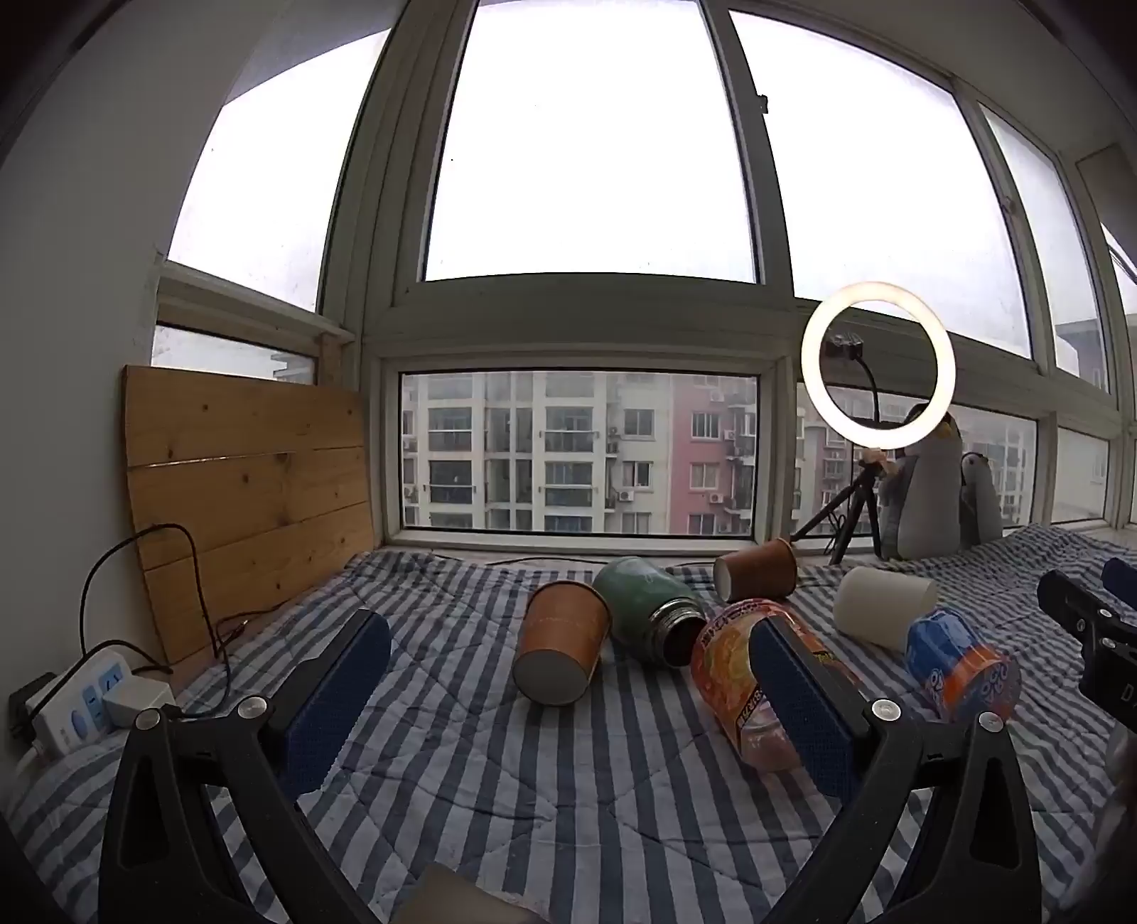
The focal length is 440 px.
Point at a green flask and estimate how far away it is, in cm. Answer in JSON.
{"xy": [651, 615], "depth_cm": 33.5}
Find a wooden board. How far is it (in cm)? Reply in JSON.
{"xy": [249, 484], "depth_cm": 40.0}
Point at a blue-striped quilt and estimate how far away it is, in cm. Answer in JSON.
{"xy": [455, 768], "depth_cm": 21.1}
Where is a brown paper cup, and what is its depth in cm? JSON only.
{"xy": [561, 644], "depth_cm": 28.3}
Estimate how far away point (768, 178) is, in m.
0.61
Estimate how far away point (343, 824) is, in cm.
15.0
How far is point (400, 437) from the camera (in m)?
0.75
